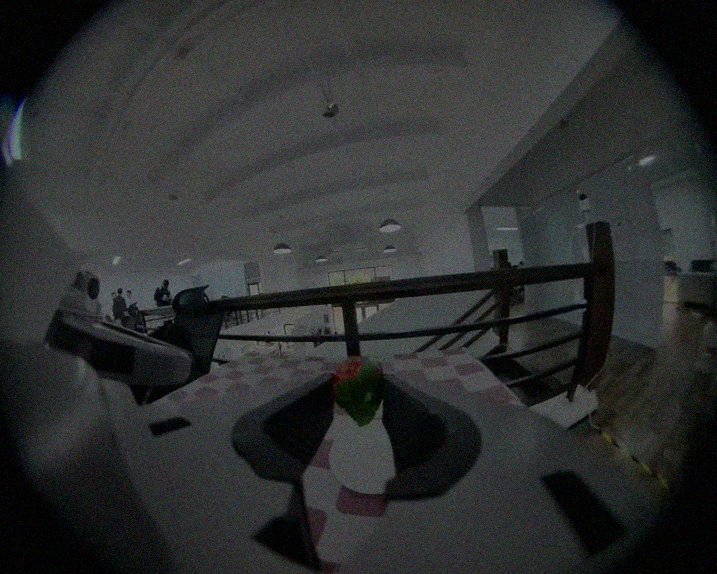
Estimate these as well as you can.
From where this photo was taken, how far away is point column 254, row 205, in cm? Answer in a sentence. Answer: The estimated depth of point column 254, row 205 from the camera is 404 centimetres.
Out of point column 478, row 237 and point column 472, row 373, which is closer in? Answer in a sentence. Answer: Comparing point column 478, row 237 and point column 472, row 373, the smaller distance from the camera belongs to point column 472, row 373.
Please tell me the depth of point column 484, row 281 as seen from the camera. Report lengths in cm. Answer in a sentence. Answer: Point column 484, row 281 sits 61 centimetres from the camera.
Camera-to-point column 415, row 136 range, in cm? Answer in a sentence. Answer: Judging by eye, point column 415, row 136 is 242 centimetres from the camera.
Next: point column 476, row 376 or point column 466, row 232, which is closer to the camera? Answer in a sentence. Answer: Of point column 476, row 376 and point column 466, row 232, nearest the camera position is point column 476, row 376.
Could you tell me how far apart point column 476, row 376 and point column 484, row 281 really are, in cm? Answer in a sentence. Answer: The estimated distance from point column 484, row 281 to point column 476, row 376 is 40 centimetres.
